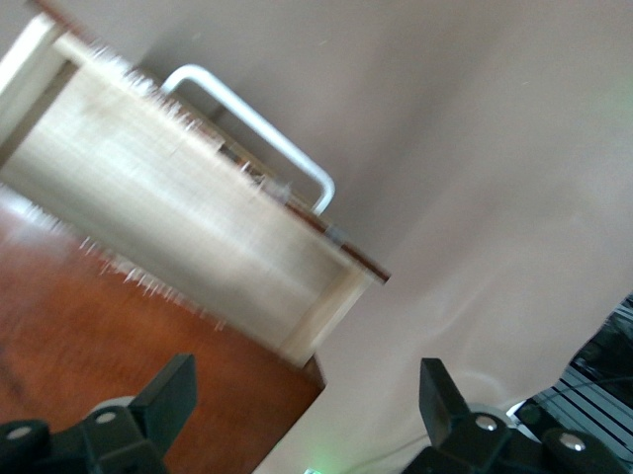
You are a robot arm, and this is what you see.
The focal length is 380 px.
**How far apart are the spot at pixel <518, 326> and the spot at pixel <281, 429> in real space, point to point?**
The distance separating the spot at pixel <518, 326> and the spot at pixel <281, 429> is roughly 0.477 m.

**When you look at this picture and think about how far things are from the camera, which would you say is nearer, the spot at pixel <281, 429> or the spot at pixel <80, 316>?**
Of the spot at pixel <281, 429> and the spot at pixel <80, 316>, the shallower in depth is the spot at pixel <80, 316>.

**For this image, determine the depth of the spot at pixel <230, 129>.**
The spot at pixel <230, 129> appears at a camera distance of 0.459 m.

